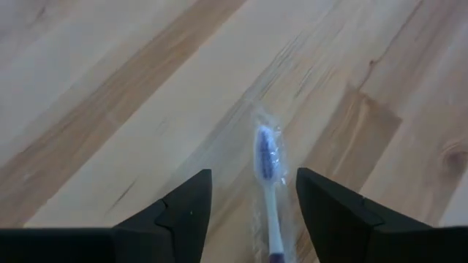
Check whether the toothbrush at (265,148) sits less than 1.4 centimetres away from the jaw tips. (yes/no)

no

